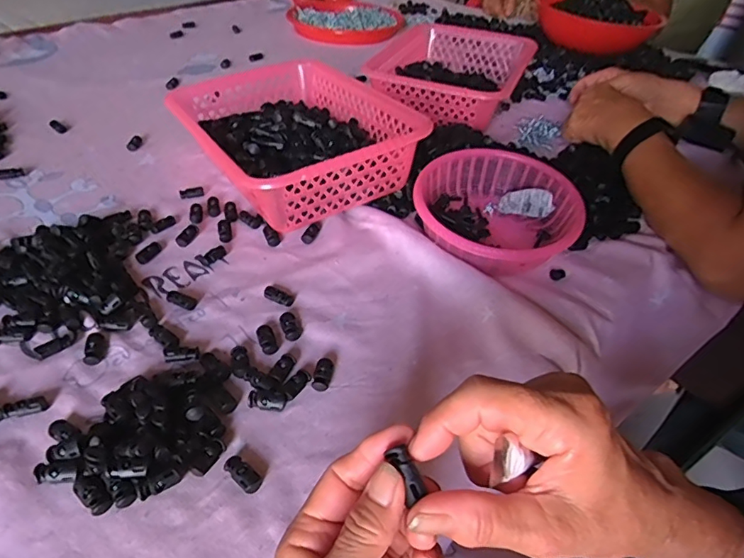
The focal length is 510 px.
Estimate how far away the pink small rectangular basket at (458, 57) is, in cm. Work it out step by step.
Endpoints: (363, 64), (515, 89)
True size ~ 24.6 cm
Size in pixels = sqrt((515 - 363)**2 + (89 - 64)**2) = 154 px
Depth = focal length * true size / size in pixels = 510 * 24.6 / 154 = 81.5 cm
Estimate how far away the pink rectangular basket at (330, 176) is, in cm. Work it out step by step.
Endpoints: (176, 119), (430, 120)
True size ~ 30.0 cm
Size in pixels = sqrt((430 - 176)**2 + (120 - 119)**2) = 254 px
Depth = focal length * true size / size in pixels = 510 * 30.0 / 254 = 60.2 cm
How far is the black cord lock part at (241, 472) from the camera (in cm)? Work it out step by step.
Endpoints: (228, 458), (258, 489)
True size ~ 2.9 cm
Size in pixels = sqrt((258 - 228)**2 + (489 - 458)**2) = 43 px
Depth = focal length * true size / size in pixels = 510 * 2.9 / 43 = 34.4 cm
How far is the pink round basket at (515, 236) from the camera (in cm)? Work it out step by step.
Endpoints: (415, 211), (586, 211)
True size ~ 18.2 cm
Size in pixels = 586 - 415 = 171 px
Depth = focal length * true size / size in pixels = 510 * 18.2 / 171 = 54.3 cm
